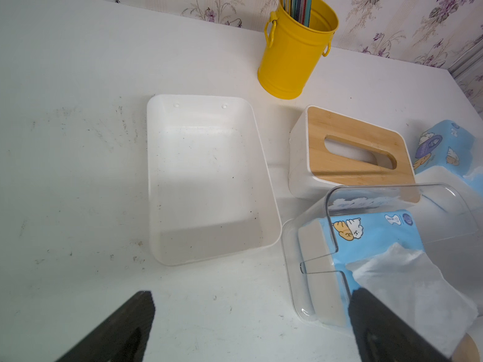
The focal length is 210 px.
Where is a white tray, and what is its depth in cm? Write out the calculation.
Location: (214, 214)
Opposite edges: (212, 96), (215, 256)
Size in the image = √((215 − 212)² + (256 − 96)²) = 160 px
Real size ≈ 18.6 cm
Depth = focal length × real size ÷ size in the image = 210 × 18.6 ÷ 160 = 24.4 cm
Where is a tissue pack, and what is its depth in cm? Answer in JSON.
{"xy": [442, 162], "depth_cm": 33.2}
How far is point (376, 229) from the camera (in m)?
0.23
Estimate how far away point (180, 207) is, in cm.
25.1
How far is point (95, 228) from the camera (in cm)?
22.0
